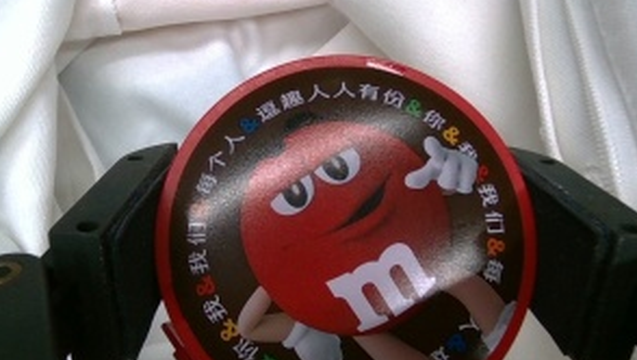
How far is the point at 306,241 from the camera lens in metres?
0.069

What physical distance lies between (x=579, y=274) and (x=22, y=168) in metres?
0.163

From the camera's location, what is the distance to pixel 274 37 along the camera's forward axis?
20.9 cm

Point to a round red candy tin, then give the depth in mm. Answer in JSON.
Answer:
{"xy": [345, 243], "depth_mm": 69}

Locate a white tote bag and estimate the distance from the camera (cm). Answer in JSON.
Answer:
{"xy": [204, 16], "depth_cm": 19.6}

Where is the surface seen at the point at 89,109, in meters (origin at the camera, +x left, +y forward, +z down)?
(0.101, 0.204, -0.031)

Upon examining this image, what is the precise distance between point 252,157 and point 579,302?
0.181 feet

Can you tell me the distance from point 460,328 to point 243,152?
0.134ft

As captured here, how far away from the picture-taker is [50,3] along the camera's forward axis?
0.161 metres

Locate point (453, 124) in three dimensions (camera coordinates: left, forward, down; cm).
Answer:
(-2.1, 7.4, -0.9)

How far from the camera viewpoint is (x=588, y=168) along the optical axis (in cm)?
13.0

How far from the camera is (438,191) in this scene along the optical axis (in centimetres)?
7.1

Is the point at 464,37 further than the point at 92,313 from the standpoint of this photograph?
Yes

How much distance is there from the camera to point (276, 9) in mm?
199

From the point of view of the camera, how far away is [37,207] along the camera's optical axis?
0.509ft

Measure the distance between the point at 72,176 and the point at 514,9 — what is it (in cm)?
17.7

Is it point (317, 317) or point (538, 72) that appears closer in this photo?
point (317, 317)

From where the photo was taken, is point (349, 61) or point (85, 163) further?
point (85, 163)

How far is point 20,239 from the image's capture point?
153 millimetres
